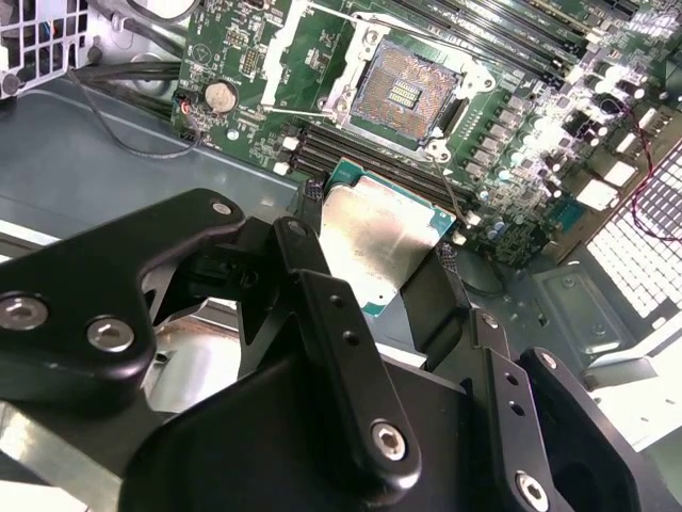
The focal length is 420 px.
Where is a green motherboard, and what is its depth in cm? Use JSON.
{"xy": [491, 96], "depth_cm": 28.1}
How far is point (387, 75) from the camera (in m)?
0.27
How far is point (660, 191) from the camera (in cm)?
26.3
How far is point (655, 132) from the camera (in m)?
0.28
